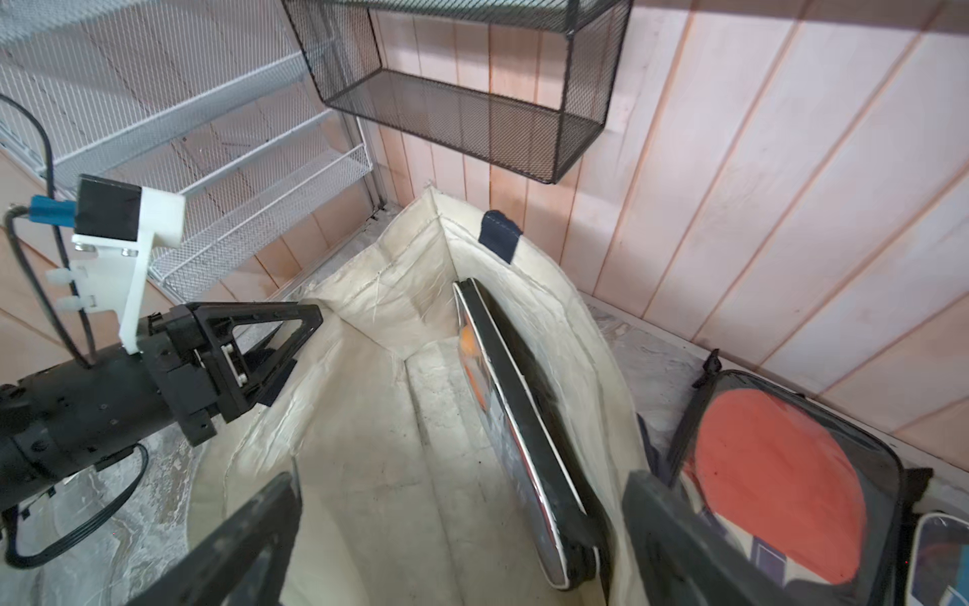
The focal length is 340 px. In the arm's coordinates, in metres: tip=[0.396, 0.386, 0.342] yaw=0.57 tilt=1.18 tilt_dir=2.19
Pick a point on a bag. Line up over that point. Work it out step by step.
Bag: at (415, 531)
Going straight down, the gripper lands at: (504, 580)
Offset right in the image: about -0.088 m
Offset up in the image: about 0.035 m
Image right, in the arm's axes = (cos(yaw), sin(yaw)) = (cos(0.57), sin(0.57)) = (0.842, 0.540)
Image up, in the arm's axes = (-sin(yaw), cos(yaw)) = (-0.540, 0.842)
Move = offset right * image right + offset up * image up = -0.088 * (0.842, 0.540) + 0.035 * (-0.540, 0.842) = (-0.093, -0.018) m
Target = tip + move = (0.396, 0.386) + (-0.093, -0.018) = (0.303, 0.368) m
Length of the move = sqrt((-0.093)^2 + (-0.018)^2) = 0.095 m
Lined up to begin with (within 0.02 m)? 0.095 >= 0.02, so no
